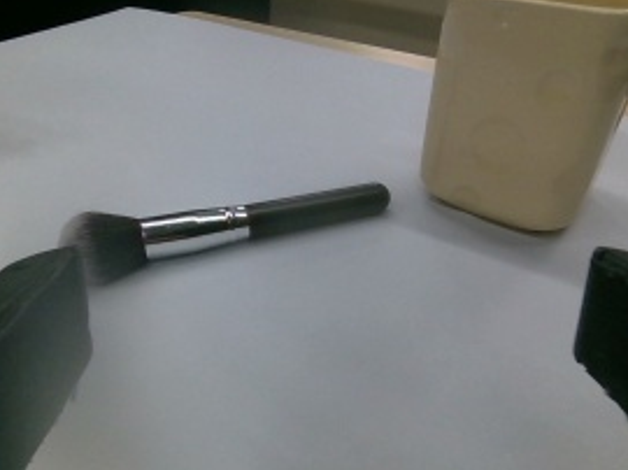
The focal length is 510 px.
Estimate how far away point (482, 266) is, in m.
0.236
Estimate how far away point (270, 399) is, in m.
0.181
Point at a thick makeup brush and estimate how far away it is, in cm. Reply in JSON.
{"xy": [224, 222], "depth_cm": 24.4}
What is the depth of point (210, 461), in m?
0.163
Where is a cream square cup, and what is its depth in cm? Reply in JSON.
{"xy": [538, 91], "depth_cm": 21.3}
